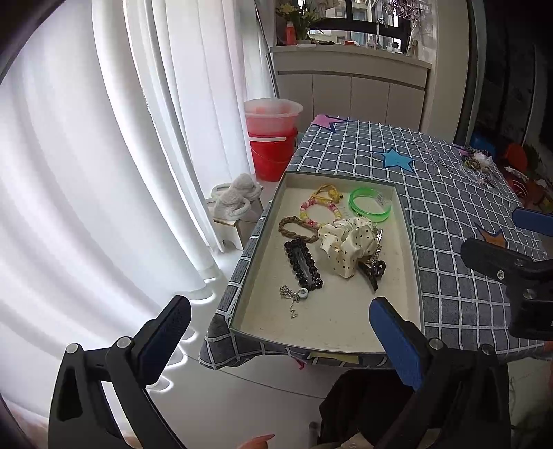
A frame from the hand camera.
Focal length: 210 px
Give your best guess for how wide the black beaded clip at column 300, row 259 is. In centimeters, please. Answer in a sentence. From the image, the width of the black beaded clip at column 300, row 259 is estimated at 2.9 centimeters.
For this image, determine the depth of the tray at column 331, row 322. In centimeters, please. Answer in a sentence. The distance from the camera to the tray at column 331, row 322 is 23.0 centimeters.
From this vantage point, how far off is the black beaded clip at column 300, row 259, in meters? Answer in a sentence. The camera is separated from the black beaded clip at column 300, row 259 by 0.283 meters.
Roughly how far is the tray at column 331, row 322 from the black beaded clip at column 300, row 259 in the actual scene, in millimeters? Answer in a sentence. Measured in 3D, the distance from the tray at column 331, row 322 to the black beaded clip at column 300, row 259 is 93 millimeters.
